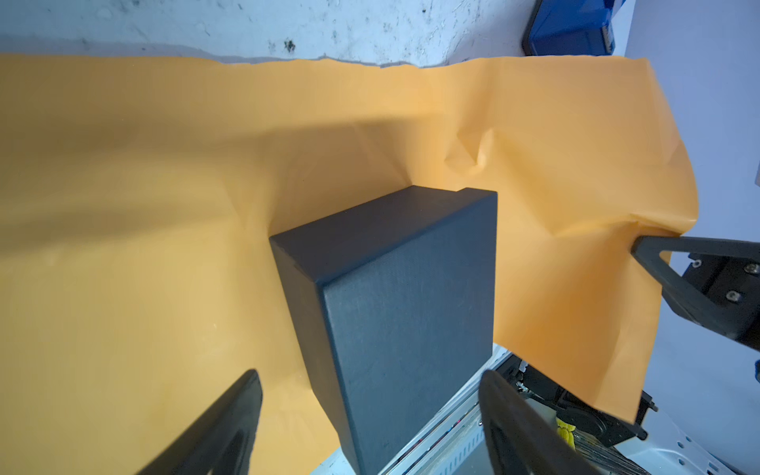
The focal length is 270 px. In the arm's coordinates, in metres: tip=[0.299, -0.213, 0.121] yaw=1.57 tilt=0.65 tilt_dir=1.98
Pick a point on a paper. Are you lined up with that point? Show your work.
Paper: at (164, 160)
Where the gripper would land, going straight down: (332, 345)
Gap right in the picture ≈ -0.051 m
Gap up in the picture ≈ 0.075 m
Picture right, in the arm's axes = (cos(yaw), sin(yaw)) = (cos(1.57), sin(1.57)) = (0.001, 1.000)
Picture up, in the arm's axes = (-sin(yaw), cos(yaw)) = (-1.000, 0.001)
Move = gap right × picture right + gap up × picture up = -0.051 × (0.001, 1.000) + 0.075 × (-1.000, 0.001) = (-0.075, -0.051) m
Target = tip + move = (0.299, -0.213) + (-0.075, -0.051) = (0.224, -0.264) m
Distance to move = √((-0.075)² + (-0.051)²) = 0.091 m
Lined up (within 0.02 m)? 0.091 ≥ 0.02, so no
